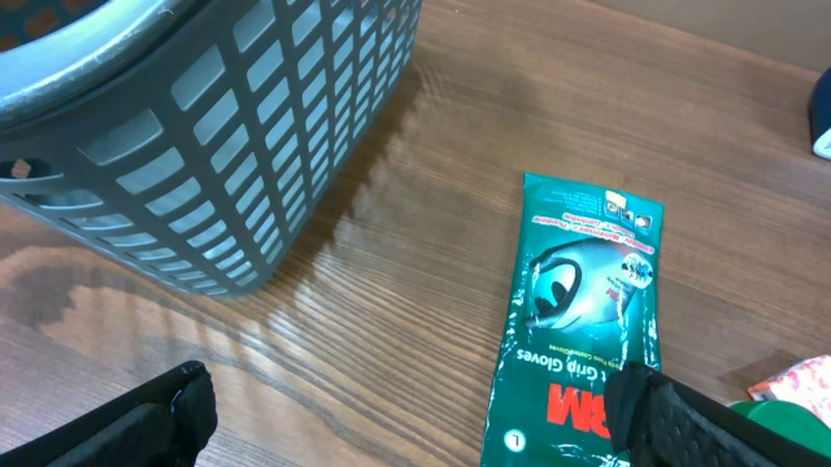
Query: To grab the teal packet, do I steer left or right?
(1) left (2) right
Result: (2)
Query: What's the left/right, up/down, in/out move that gets the jaws onto the grey plastic basket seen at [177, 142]?
(1) 9 cm to the left, 3 cm down, 9 cm forward (2) 9 cm to the right, 3 cm down, 9 cm forward (3) 9 cm to the left, 3 cm up, 9 cm forward (4) 9 cm to the right, 3 cm up, 9 cm forward
Result: (3)
Query: camera to the teal packet distance pls
(1) 11 cm (2) 35 cm (3) 64 cm (4) 20 cm
Result: (2)
